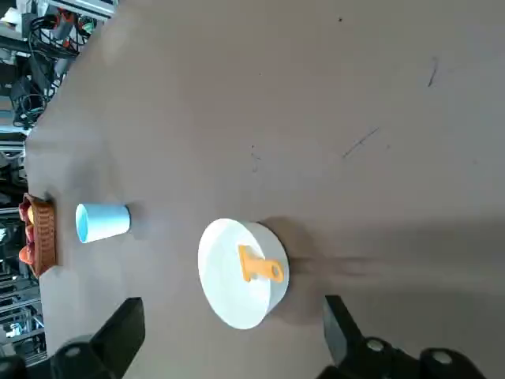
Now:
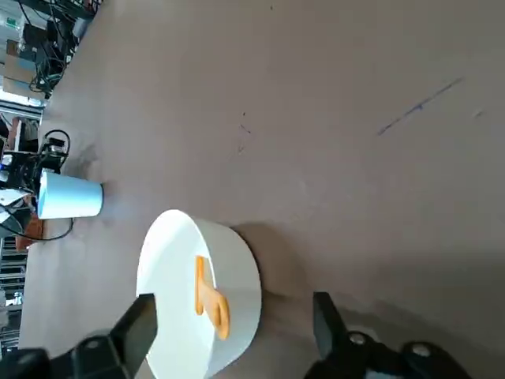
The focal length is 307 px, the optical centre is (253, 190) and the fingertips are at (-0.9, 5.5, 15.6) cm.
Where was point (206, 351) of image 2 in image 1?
[264, 296]
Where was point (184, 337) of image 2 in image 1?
[240, 298]
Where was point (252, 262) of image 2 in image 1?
[278, 242]
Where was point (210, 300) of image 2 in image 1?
[263, 266]
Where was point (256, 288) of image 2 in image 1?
[284, 257]
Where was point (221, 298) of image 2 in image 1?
[274, 261]
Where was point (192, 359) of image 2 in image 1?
[250, 309]
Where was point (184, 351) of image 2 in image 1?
[243, 306]
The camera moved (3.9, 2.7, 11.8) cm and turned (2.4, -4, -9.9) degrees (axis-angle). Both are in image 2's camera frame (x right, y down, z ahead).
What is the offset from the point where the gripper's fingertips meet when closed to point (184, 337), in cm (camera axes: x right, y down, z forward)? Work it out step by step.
Match in image 1: (240, 298)
Lens distortion: small
Corrected for the turn = (240, 298) rotated by (-2.4, 4, 9.9) degrees = (242, 310)
Shift in x = 242 - 184 = 58 px
Pixels from centre = 242 - 253 = -11 px
Depth = (focal length × move right - pixels from centre × move ahead) / shift = (307 × 3.9 - (-11) × 11.8) / 58 = (1197.3 - (-129.8)) / 58 = 1327.1 / 58 = 22.9 cm
Right of the camera = (x - centre x) × depth / focal length = (184 - 253) × 22.9 / 307 = -5.1 cm
Down from the camera = (y - centre y) × depth / focal length = (337 - 190) × 22.9 / 307 = 11.0 cm
From the fingertips = (right, down, depth) - fingertips = (-5.1, 11.0, 22.9) - (-0.9, 5.5, 15.6) = (-4.2, 5.5, 7.3) cm
Is that point where the fingertips would close? no
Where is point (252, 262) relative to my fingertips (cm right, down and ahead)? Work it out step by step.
Match in image 1: (278, 242)
Lens distortion: small
Corrected for the turn = (278, 242) rotated by (-2.4, 4, 9.9) degrees = (289, 261)
Shift in x = 289 - 252 = 37 px
Pixels from centre = 289 - 253 = 36 px
Depth = (focal length × move right - pixels from centre × move ahead) / shift = (307 × 3.9 - 36 × 11.8) / 37 = (1197.3 - 424.8) / 37 = 772.5 / 37 = 20.9 cm
Right of the camera = (x - centre x) × depth / focal length = (252 - 253) × 20.9 / 307 = -0.1 cm
Down from the camera = (y - centre y) × depth / focal length = (262 - 190) × 20.9 / 307 = 4.9 cm
From the fingertips = (right, down, depth) - fingertips = (-0.1, 4.9, 20.9) - (-0.9, 5.5, 15.6) = (0.8, -0.6, 5.3) cm
Is that point where the fingertips would close? no
